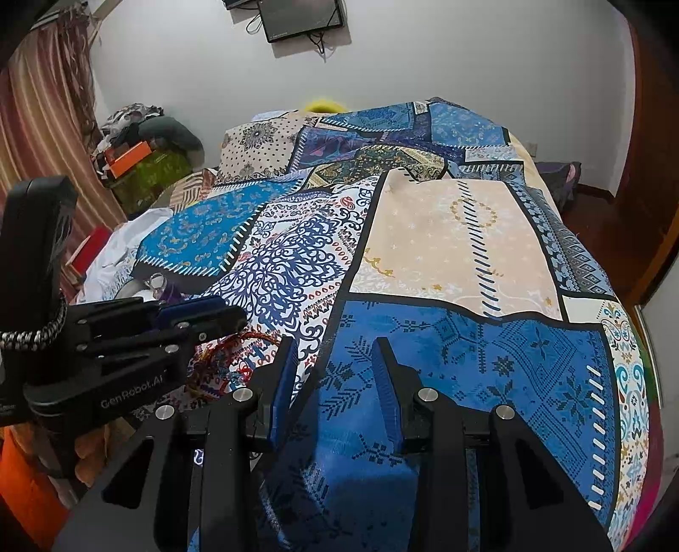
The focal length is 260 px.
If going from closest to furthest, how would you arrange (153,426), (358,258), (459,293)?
1. (153,426)
2. (459,293)
3. (358,258)

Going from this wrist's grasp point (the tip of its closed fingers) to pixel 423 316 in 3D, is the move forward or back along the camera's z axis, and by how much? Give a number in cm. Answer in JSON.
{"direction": "forward", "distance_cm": 1.9}

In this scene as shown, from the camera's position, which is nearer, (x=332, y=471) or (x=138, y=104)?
(x=332, y=471)

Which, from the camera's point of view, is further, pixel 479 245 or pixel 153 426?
pixel 479 245

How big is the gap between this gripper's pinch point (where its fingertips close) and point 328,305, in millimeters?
46

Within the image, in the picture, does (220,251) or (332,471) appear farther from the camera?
(220,251)

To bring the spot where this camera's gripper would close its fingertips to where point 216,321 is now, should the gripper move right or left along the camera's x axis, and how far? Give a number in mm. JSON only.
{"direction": "left", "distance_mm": 70}

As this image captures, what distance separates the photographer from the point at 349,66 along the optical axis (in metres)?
1.027

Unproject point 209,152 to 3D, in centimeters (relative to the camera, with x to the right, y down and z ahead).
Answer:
(-84.6, -89.8, 153.7)

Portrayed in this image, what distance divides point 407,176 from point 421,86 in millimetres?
1217

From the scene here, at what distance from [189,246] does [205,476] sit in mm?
355

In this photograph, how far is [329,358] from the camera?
0.470ft

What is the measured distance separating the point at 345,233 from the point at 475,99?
1446mm

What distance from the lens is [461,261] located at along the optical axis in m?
0.199

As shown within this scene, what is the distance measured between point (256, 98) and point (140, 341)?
1615mm

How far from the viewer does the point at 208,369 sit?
0.504 feet

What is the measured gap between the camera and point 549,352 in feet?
0.388

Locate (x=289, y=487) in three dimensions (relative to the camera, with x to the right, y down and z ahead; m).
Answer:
(-0.016, 0.082, 0.080)

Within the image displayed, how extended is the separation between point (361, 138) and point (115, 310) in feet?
2.116

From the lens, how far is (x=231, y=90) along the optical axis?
3.893ft

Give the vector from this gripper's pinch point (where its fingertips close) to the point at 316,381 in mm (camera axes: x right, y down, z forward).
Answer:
(-9, 17, 3)

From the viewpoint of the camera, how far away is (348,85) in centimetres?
112.0

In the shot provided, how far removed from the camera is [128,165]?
3.627ft

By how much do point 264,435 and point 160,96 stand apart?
2088 millimetres

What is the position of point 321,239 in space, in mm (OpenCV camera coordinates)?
(-7, -34, 216)

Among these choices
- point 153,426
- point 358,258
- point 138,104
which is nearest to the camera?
point 153,426

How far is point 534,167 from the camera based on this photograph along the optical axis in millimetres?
423
